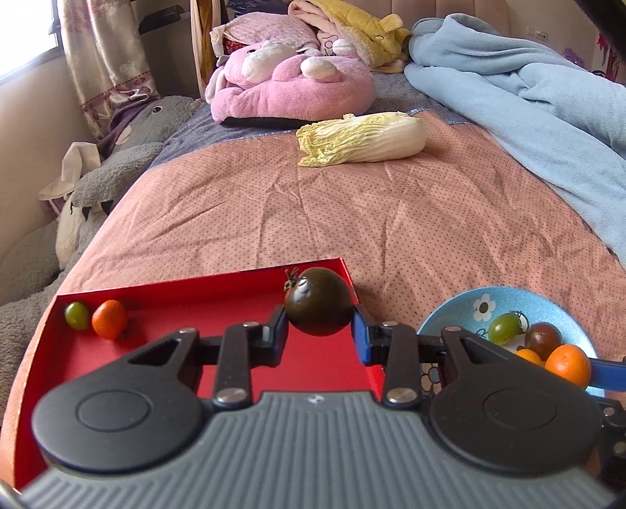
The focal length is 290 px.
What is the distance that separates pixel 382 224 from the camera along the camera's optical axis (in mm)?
339

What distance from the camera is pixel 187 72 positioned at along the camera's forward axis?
1.560 meters

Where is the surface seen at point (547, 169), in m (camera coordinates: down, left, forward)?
(-0.118, -0.378, 0.356)

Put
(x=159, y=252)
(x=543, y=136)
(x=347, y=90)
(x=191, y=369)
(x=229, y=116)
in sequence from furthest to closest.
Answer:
1. (x=229, y=116)
2. (x=347, y=90)
3. (x=543, y=136)
4. (x=159, y=252)
5. (x=191, y=369)

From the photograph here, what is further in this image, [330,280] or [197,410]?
[330,280]

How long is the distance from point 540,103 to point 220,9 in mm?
1338

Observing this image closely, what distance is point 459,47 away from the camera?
0.590 m

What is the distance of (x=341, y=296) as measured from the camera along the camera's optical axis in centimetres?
14.5

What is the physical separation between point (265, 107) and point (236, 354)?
525 mm

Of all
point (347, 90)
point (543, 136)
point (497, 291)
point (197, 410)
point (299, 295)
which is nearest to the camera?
point (197, 410)

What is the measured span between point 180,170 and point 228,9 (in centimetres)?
125.9

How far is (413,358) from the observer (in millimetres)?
79

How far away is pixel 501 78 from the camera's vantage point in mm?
563

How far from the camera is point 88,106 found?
3.183 feet

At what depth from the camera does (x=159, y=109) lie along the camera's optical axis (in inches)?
41.27

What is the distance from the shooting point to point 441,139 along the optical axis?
0.470 meters

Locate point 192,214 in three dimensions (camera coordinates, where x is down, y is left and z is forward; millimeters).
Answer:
(-36, 168, 365)

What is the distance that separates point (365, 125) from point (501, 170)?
0.808 ft

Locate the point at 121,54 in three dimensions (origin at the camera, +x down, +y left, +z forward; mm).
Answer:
(-877, 920, 913)

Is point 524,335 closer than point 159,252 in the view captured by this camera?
Yes

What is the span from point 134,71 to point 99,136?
366mm

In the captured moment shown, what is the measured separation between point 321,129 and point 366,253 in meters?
0.234
